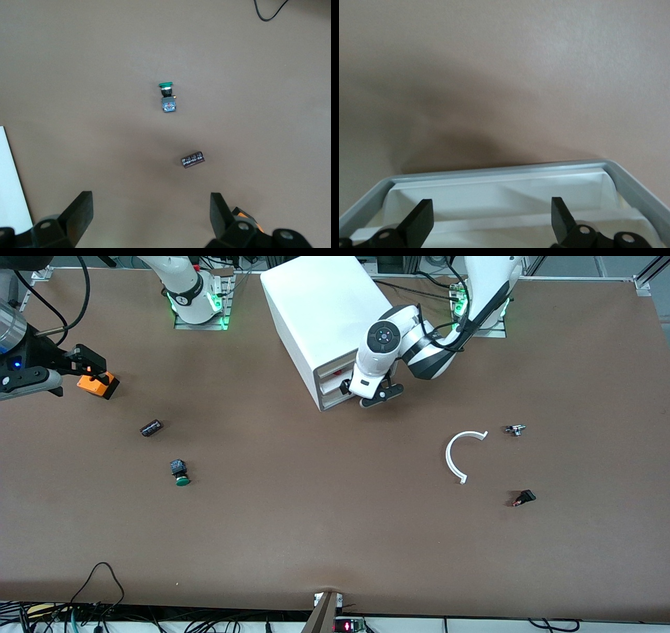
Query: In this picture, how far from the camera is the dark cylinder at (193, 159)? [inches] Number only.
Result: 22.0
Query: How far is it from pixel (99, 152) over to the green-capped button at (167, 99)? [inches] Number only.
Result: 10.0
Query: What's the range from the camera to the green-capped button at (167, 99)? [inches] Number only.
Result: 21.2
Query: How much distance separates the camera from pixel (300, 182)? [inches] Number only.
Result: 23.3
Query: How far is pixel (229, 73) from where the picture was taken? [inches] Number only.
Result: 21.7
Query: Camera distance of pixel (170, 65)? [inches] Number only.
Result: 21.6
